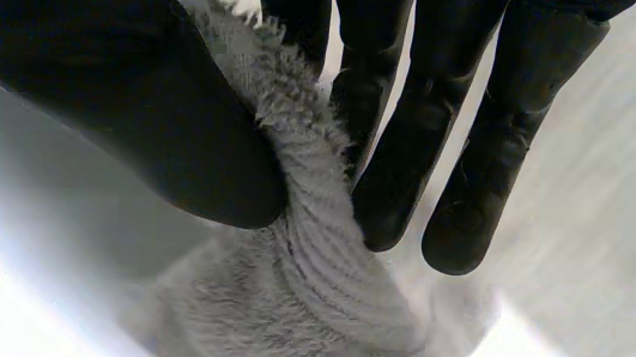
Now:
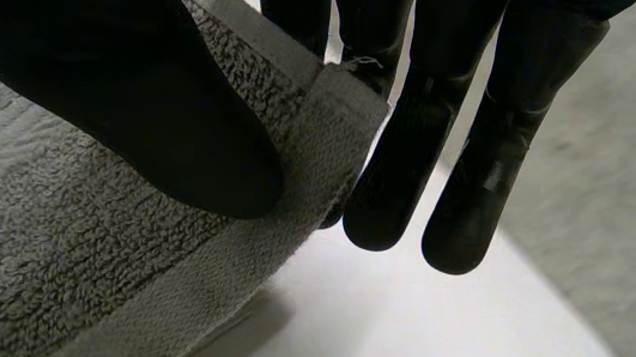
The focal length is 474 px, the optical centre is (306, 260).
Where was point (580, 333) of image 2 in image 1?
out of view
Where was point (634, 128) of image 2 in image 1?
out of view
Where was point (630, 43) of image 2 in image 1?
out of view
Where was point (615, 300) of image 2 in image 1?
out of view
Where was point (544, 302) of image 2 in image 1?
out of view
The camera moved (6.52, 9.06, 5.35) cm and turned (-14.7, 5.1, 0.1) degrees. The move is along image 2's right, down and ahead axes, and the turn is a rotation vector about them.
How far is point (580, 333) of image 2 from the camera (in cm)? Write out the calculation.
Match in image 1: out of view, so can't triangulate
Depth by eye ≈ 51.6 cm
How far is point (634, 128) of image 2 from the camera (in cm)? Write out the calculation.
Match in image 1: out of view, so can't triangulate
Depth by eye ≈ 46.5 cm
